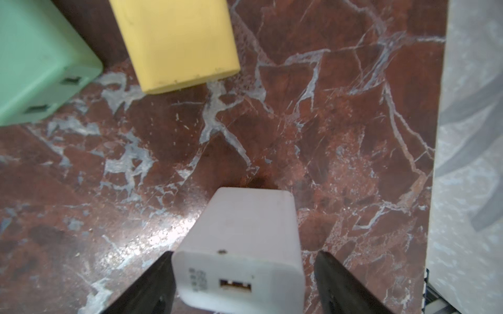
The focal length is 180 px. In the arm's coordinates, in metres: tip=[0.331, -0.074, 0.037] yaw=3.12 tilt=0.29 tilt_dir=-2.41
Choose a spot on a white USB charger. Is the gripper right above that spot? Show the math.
White USB charger: pixel (239, 245)
Where the gripper would land: (237, 221)
Error right in the picture ≈ -0.008 m
Error up in the picture ≈ 0.026 m, after correcting for the viewing angle (in raw pixels, the point is below the landing spot)
Picture right, in the arm's axes = (cos(yaw), sin(yaw)) = (cos(3.12), sin(3.12)) = (-1.000, 0.022)
Picture up, in the arm's axes = (-sin(yaw), cos(yaw)) = (-0.022, -1.000)
Move = error right · picture right + error up · picture up = -0.008 · (-1.000, 0.022) + 0.026 · (-0.022, -1.000) = (0.007, -0.026) m
Goal = tip + move = (0.331, -0.074) + (0.007, -0.026) = (0.338, -0.100) m
Distance to move = √(0.007² + (-0.026)²) = 0.027 m
Lined up (within 0.02 m)? 0.027 ≥ 0.02, so no
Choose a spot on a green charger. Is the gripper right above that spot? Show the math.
Green charger: pixel (35, 68)
Where the gripper would land: (237, 221)
Error right in the picture ≈ -0.074 m
Error up in the picture ≈ 0.085 m
Picture right, in the arm's axes = (cos(yaw), sin(yaw)) = (cos(3.12), sin(3.12)) = (-1.000, 0.022)
Picture up, in the arm's axes = (-sin(yaw), cos(yaw)) = (-0.022, -1.000)
Move = error right · picture right + error up · picture up = -0.074 · (-1.000, 0.022) + 0.085 · (-0.022, -1.000) = (0.072, -0.087) m
Goal = tip + move = (0.331, -0.074) + (0.072, -0.087) = (0.403, -0.161) m
Distance to move = √(0.072² + (-0.087)²) = 0.113 m
Lined up (within 0.02 m)? 0.113 ≥ 0.02, so no
